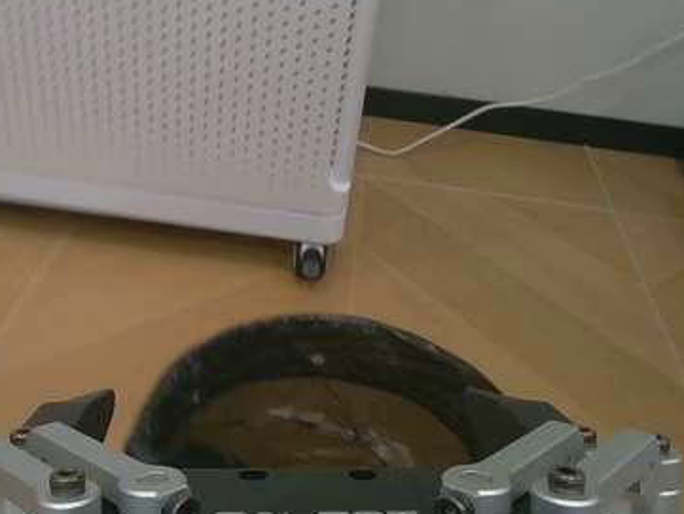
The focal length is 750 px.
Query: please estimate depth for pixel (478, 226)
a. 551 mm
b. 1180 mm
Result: b. 1180 mm
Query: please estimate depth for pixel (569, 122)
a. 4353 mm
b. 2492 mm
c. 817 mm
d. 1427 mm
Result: d. 1427 mm
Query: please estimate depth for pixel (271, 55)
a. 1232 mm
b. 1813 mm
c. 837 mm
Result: c. 837 mm
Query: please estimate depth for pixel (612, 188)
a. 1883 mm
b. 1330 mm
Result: b. 1330 mm
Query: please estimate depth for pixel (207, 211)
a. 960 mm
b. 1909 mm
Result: a. 960 mm
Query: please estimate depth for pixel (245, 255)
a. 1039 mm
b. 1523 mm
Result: a. 1039 mm
